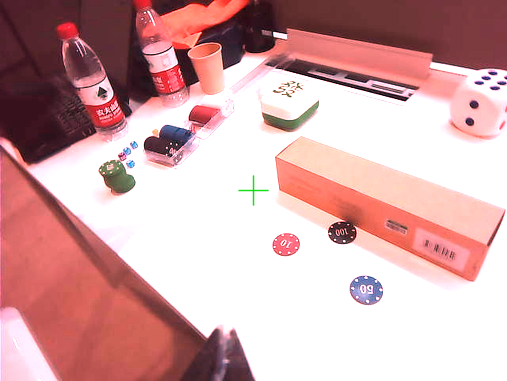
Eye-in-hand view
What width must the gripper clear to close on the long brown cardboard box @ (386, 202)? 0.091 meters.
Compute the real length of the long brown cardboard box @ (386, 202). 0.289 meters.
